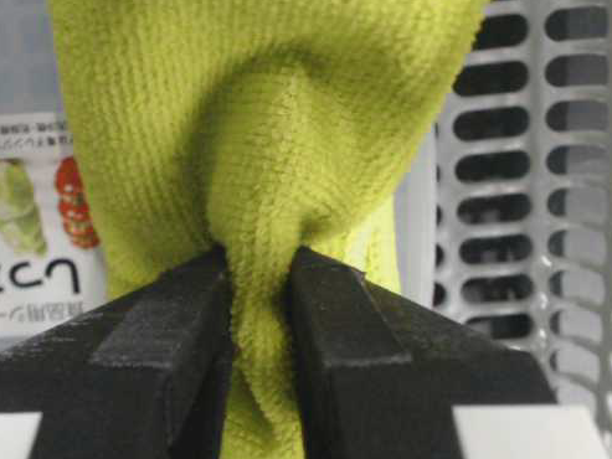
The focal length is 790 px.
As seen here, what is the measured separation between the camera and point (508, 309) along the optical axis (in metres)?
0.26

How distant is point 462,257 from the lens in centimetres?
25.5

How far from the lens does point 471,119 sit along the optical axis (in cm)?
24.3

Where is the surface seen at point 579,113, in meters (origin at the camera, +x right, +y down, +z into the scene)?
(0.083, -0.035, 0.243)

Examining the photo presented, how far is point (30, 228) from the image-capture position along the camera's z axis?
16.8 centimetres

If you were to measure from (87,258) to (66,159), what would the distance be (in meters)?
0.02

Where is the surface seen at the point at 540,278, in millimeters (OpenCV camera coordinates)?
(75, 16, 255)

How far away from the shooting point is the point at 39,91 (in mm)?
163

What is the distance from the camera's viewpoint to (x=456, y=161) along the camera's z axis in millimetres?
242

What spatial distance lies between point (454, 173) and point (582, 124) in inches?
1.61

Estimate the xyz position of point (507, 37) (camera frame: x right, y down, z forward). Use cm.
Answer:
(5.9, -5.7, 23.5)

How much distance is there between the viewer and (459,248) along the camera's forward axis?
254 millimetres

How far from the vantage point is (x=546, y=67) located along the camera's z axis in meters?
0.24

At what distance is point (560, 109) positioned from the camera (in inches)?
9.66

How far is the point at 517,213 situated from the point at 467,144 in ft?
0.10
